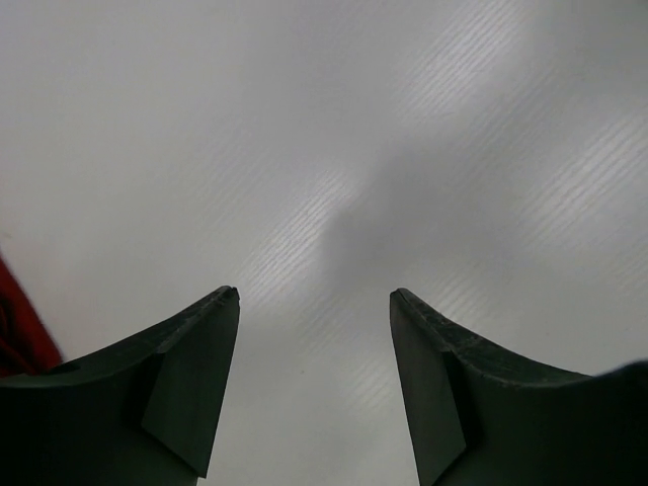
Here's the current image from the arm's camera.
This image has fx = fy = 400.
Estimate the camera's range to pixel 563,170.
Approximately 21.7 centimetres.
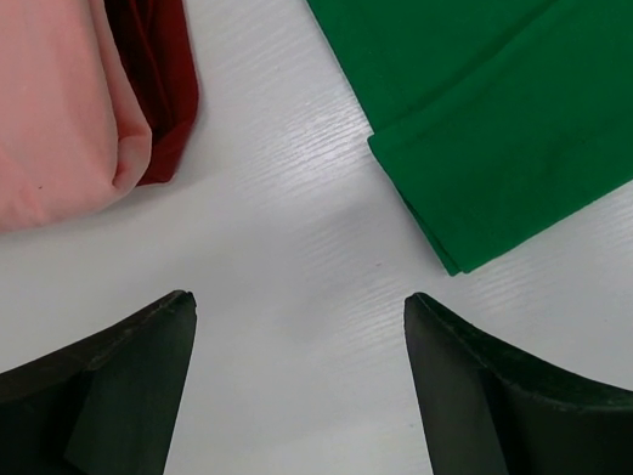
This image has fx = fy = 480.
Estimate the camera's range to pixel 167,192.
Approximately 25.9 centimetres.
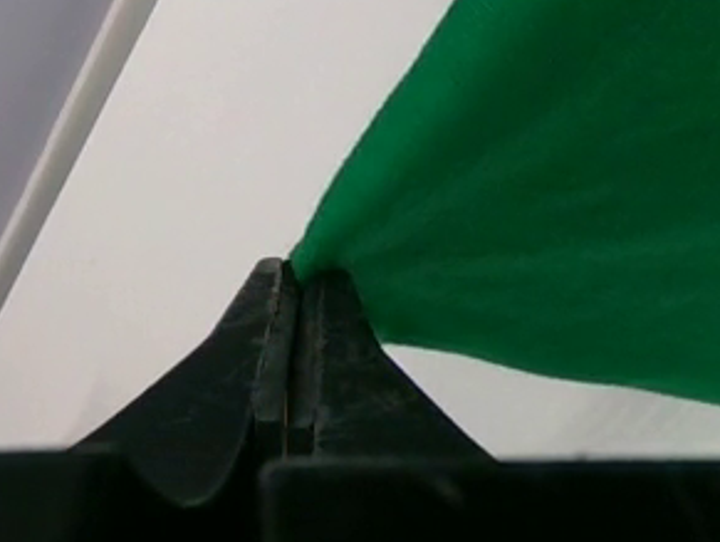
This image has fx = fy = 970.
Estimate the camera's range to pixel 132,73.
Approximately 46.9 centimetres.
